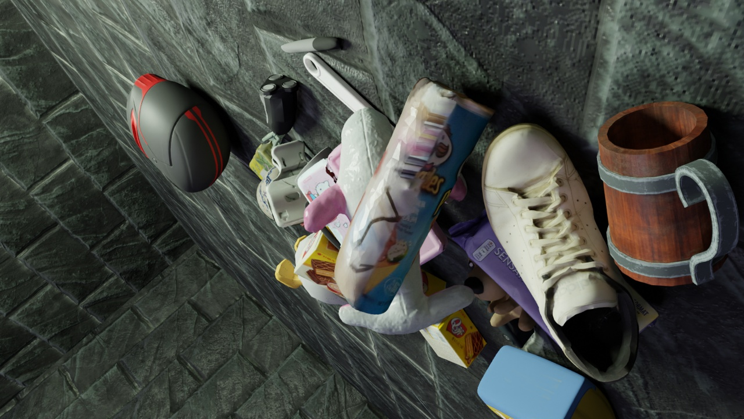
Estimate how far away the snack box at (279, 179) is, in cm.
107.3
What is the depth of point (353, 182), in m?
0.574
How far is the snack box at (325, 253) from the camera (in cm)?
88.7
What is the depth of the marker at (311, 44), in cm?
66.2
